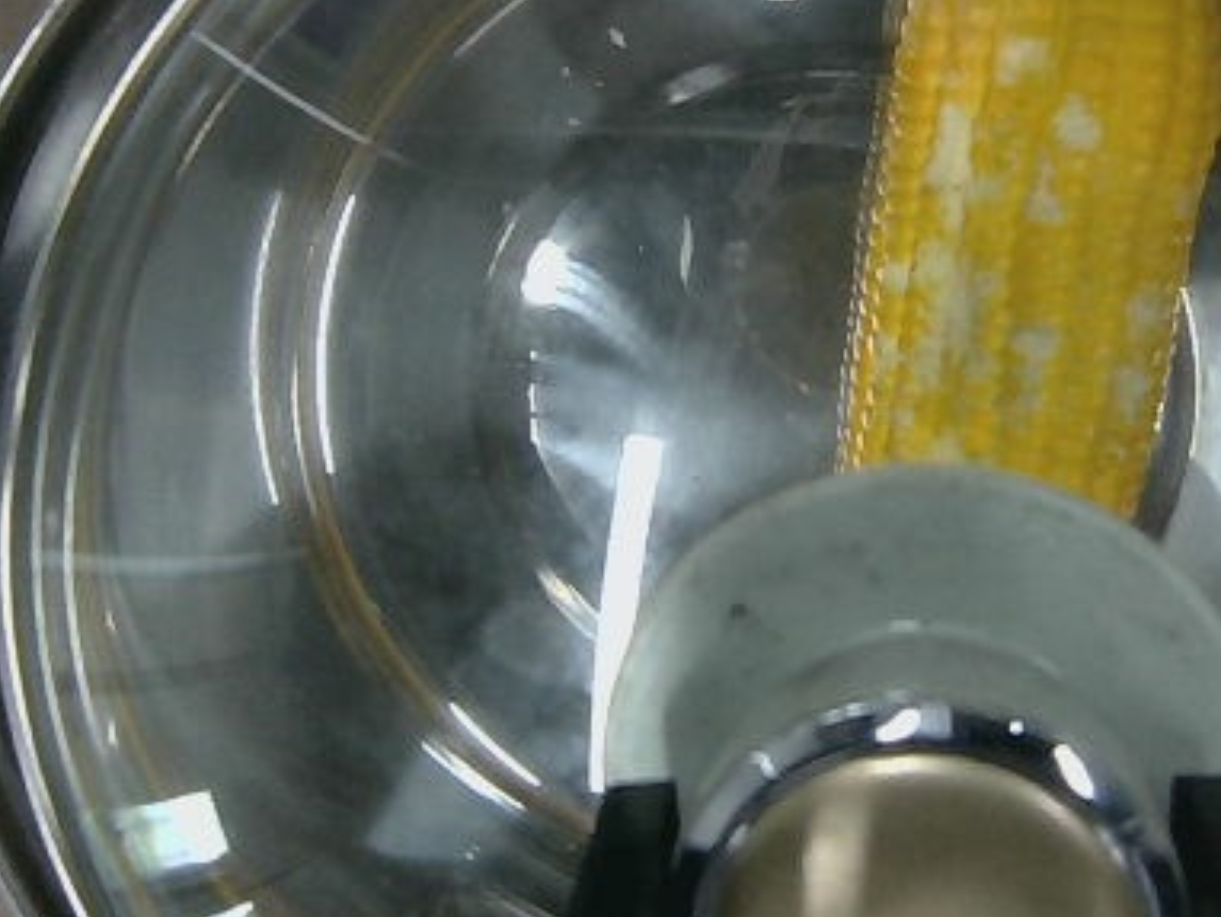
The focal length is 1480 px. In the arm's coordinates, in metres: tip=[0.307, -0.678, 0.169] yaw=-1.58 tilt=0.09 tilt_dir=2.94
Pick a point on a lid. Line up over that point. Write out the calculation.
Lid: at (404, 234)
Where the gripper would land: (931, 868)
Offset right in the image: about -0.088 m
Offset up in the image: about 0.055 m
Image right, in the arm's axes = (cos(yaw), sin(yaw)) = (cos(-1.58), sin(-1.58)) = (-0.009, -1.000)
Image up, in the arm's axes = (-sin(yaw), cos(yaw)) = (1.000, -0.009)
Move = offset right * image right + offset up * image up = -0.088 * (-0.009, -1.000) + 0.055 * (1.000, -0.009) = (0.056, 0.088) m
Goal = tip + move = (0.307, -0.678) + (0.056, 0.088) = (0.363, -0.590) m
Distance to move = sqrt(0.056^2 + 0.088^2) = 0.104 m
Lined up already (within 0.02 m)? 0.104 >= 0.02, so no
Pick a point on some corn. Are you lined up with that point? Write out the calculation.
Corn: at (1049, 129)
Where the gripper would land: (931, 868)
Offset right in the image: about 0.020 m
Offset up in the image: about 0.075 m
Image right, in the arm's axes = (cos(yaw), sin(yaw)) = (cos(-1.58), sin(-1.58)) = (-0.009, -1.000)
Image up, in the arm's axes = (-sin(yaw), cos(yaw)) = (1.000, -0.009)
Move = offset right * image right + offset up * image up = 0.020 * (-0.009, -1.000) + 0.075 * (1.000, -0.009) = (0.075, -0.021) m
Goal = tip + move = (0.307, -0.678) + (0.075, -0.021) = (0.382, -0.699) m
Distance to move = sqrt(0.075^2 + (-0.021)^2) = 0.078 m
Lined up (within 0.02 m)? 0.078 >= 0.02, so no
